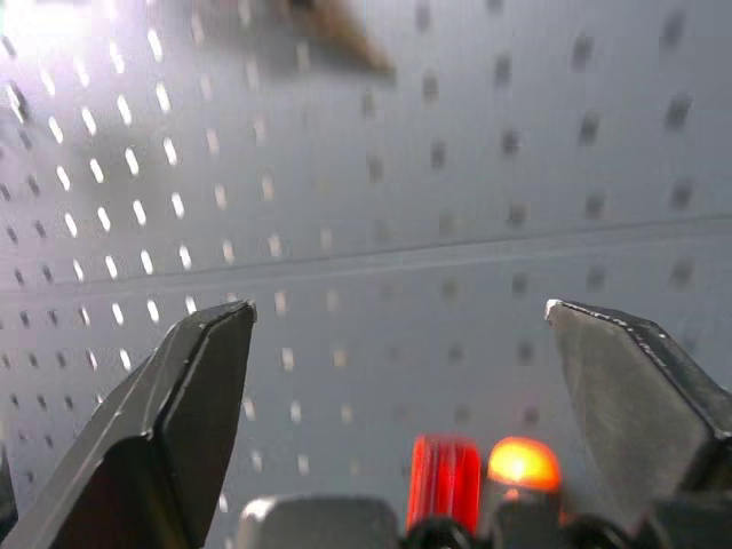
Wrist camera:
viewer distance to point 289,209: 19.7 cm
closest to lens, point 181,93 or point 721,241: Point 721,241
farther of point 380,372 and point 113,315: Point 113,315
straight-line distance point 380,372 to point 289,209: 8.0 cm
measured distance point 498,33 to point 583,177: 5.9 cm
